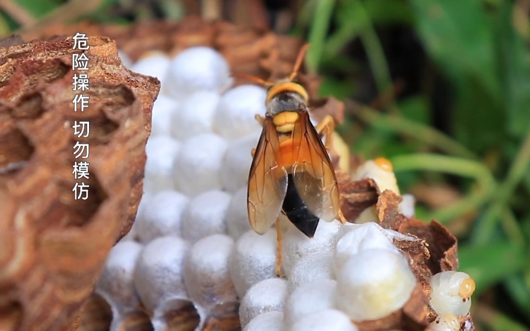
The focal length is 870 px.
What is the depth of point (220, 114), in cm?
13.9
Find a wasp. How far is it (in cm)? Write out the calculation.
Location: (291, 163)
Edge pixels: (278, 274), (301, 48)
Size in the image = sqrt((301 - 278)^2 + (274 - 48)^2) = 227 px
Actual size: about 3.2 cm
Distance from the camera = focal length * actual size / size in the image = 870 * 3.2 / 227 = 12.3 cm
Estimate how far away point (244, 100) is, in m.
0.138
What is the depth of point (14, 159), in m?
0.103
